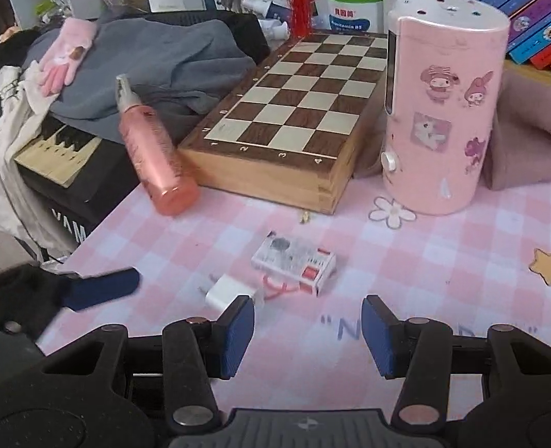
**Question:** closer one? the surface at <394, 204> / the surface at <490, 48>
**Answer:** The surface at <490, 48>.

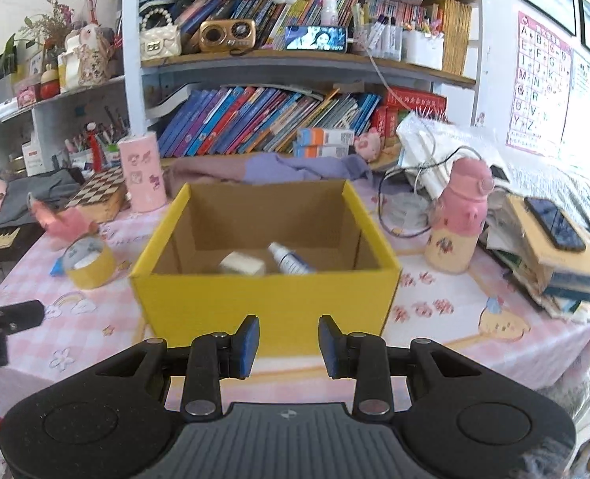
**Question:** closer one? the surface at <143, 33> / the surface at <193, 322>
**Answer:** The surface at <193, 322>.

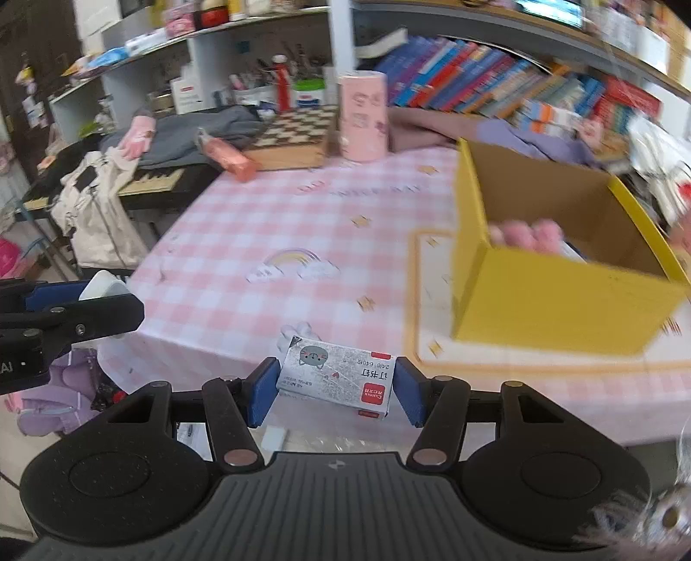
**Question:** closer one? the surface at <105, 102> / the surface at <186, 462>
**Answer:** The surface at <186, 462>.

